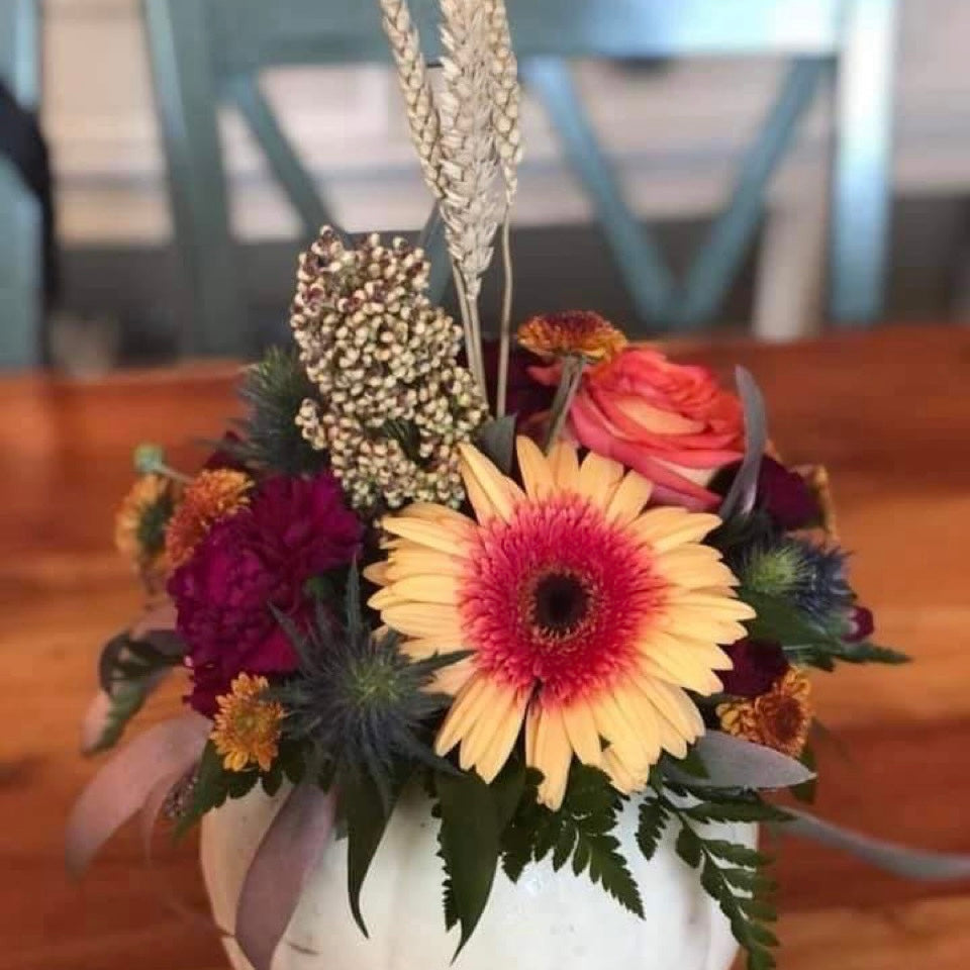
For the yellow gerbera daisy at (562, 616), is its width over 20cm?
no
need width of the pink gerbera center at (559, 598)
5.6cm
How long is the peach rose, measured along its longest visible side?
6.2cm
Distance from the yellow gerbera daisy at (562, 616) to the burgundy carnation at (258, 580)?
8.2cm
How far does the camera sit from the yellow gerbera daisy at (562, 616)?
62.7cm
